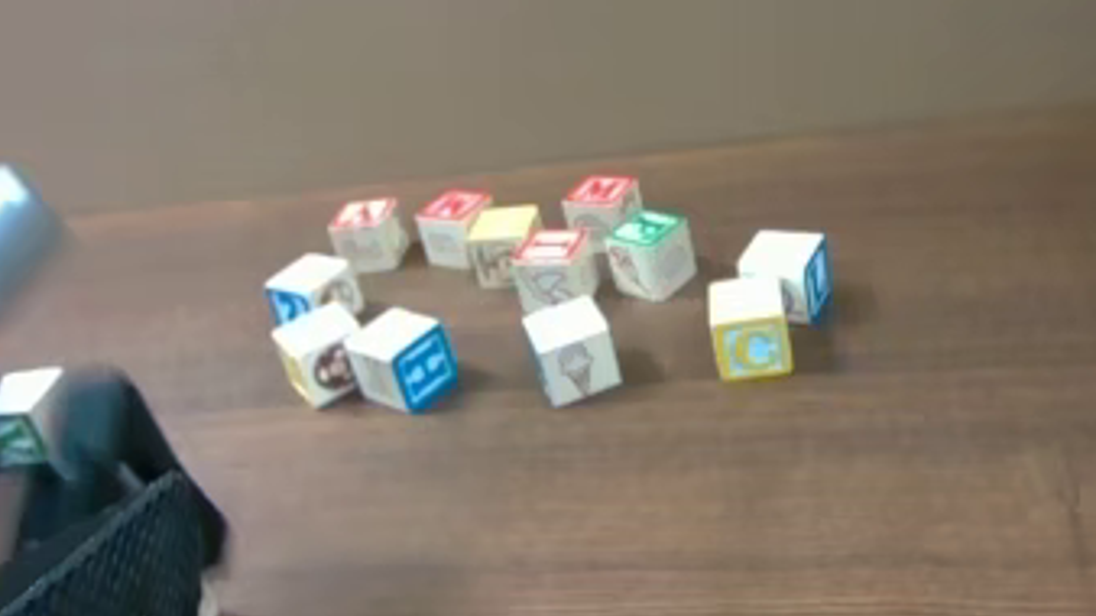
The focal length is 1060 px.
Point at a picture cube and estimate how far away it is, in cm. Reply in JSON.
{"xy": [569, 329], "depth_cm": 43.2}
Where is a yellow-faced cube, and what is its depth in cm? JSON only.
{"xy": [750, 322], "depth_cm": 41.9}
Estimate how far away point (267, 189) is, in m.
0.69
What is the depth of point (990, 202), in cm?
52.6
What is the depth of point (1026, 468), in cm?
35.8
